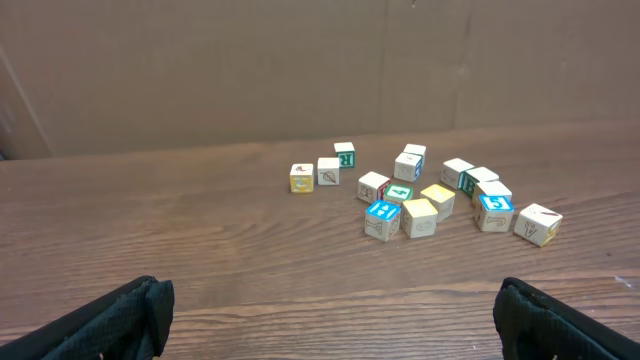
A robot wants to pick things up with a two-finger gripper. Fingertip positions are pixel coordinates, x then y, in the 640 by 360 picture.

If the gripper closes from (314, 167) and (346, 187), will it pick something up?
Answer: Yes

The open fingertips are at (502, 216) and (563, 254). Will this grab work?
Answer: No

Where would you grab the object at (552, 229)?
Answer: [[527, 249], [569, 228]]

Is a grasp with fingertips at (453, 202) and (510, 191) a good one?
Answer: Yes

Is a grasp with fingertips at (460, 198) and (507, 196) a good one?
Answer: Yes

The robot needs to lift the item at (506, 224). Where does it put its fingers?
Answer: [[458, 205], [517, 203]]

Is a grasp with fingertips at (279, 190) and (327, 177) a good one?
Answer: No

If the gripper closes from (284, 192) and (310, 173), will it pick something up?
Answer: Yes

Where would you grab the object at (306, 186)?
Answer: [[286, 177], [321, 191]]

